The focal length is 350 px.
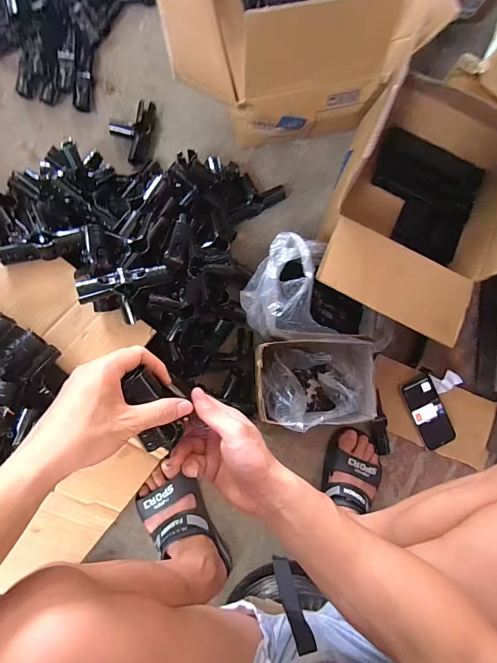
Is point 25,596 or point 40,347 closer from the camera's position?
point 25,596

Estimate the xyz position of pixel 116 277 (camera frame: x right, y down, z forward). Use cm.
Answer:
(-19.7, -8.1, 53.0)

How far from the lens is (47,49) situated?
2.387 feet

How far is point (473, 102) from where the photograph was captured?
0.63 metres

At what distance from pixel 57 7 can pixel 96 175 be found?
0.38 meters

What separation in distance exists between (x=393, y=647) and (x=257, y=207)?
699 millimetres

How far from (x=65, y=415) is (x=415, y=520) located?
437 millimetres

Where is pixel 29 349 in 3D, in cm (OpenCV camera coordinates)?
(-29.8, 2.5, 48.2)

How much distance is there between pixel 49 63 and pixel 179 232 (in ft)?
1.69

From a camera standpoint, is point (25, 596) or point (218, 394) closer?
point (25, 596)

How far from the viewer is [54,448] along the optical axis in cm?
26.9

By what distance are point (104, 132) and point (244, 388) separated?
2.052ft

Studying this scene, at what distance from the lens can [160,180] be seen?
2.041 ft

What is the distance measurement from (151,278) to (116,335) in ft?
0.36

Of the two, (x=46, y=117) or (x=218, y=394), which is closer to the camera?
(x=218, y=394)

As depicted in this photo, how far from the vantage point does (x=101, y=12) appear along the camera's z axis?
2.525 feet

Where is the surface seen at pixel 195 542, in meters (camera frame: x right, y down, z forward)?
(-0.086, 0.342, 0.574)

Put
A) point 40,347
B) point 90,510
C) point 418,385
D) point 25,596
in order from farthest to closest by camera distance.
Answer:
point 418,385 → point 90,510 → point 40,347 → point 25,596

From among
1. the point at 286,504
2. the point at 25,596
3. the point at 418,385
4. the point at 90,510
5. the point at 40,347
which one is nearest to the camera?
the point at 25,596

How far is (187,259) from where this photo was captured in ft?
1.93

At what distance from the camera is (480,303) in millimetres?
767

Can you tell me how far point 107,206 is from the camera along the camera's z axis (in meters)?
0.62

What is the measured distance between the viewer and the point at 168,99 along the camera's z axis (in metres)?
0.78
